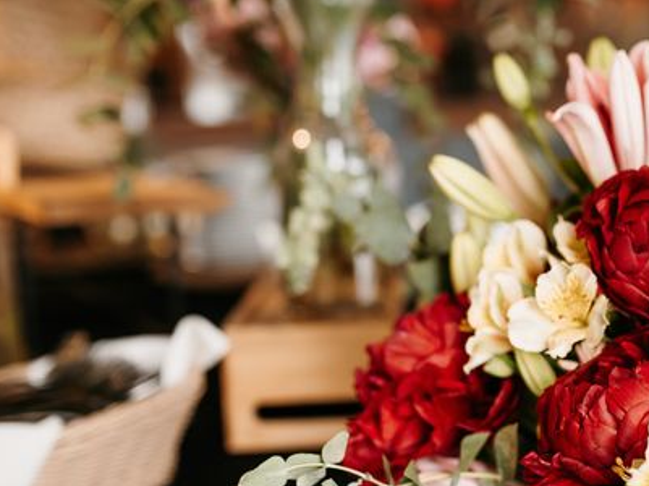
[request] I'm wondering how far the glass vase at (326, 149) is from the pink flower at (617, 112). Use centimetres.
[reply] Somewhere around 49.1 centimeters.
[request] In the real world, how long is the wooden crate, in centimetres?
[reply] Probably 18.0 centimeters.
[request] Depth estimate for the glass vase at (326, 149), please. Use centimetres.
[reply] Roughly 122.7 centimeters from the viewpoint.
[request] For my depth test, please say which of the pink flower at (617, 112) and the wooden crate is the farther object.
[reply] The wooden crate, by depth.
